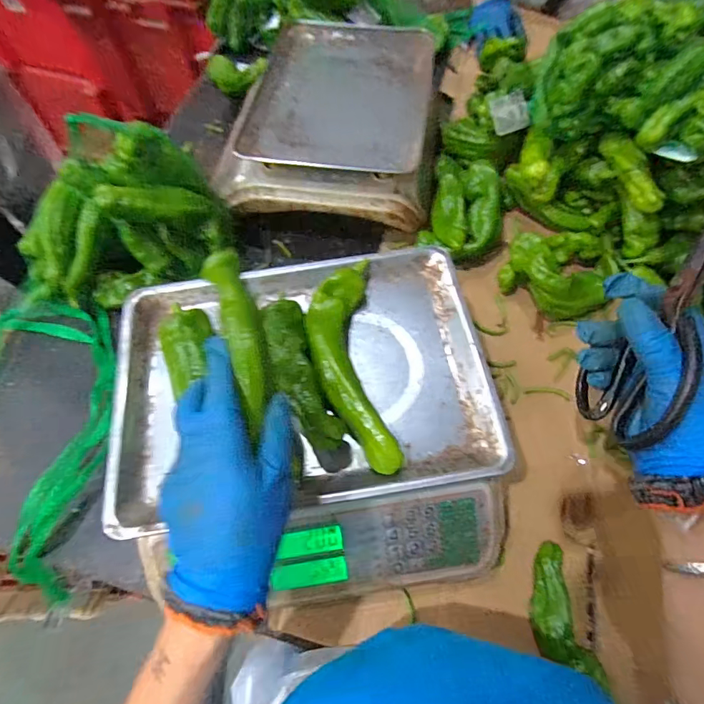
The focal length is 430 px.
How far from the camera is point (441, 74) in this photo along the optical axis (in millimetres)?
810

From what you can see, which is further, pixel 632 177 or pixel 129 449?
pixel 632 177

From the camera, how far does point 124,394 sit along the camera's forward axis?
1.315 feet

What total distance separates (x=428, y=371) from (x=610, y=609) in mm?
283

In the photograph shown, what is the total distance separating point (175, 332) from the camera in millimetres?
399

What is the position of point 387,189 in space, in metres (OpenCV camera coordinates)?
(0.046, -0.213, 0.566)

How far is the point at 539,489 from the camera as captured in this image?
466mm

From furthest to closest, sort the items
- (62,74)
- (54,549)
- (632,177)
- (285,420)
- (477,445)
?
(62,74)
(632,177)
(54,549)
(477,445)
(285,420)

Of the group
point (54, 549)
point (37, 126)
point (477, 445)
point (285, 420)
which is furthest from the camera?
point (37, 126)

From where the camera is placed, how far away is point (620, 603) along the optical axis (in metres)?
0.41

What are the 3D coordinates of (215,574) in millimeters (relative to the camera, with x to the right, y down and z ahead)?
(-76, 124, 241)

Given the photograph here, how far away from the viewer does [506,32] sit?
83.3 cm

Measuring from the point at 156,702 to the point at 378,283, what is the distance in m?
0.37

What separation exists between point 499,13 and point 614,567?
3.151ft

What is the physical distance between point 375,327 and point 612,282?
206 millimetres

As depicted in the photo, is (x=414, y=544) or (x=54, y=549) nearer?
(x=414, y=544)

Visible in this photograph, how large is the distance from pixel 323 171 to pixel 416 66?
229 mm

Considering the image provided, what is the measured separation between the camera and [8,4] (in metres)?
1.04

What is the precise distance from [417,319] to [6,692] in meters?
1.74

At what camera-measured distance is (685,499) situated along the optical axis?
0.870 feet

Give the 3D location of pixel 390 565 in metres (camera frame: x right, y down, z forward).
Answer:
(0.035, 0.194, 0.393)

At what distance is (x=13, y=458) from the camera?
0.52 meters

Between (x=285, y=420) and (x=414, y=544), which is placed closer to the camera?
(x=285, y=420)
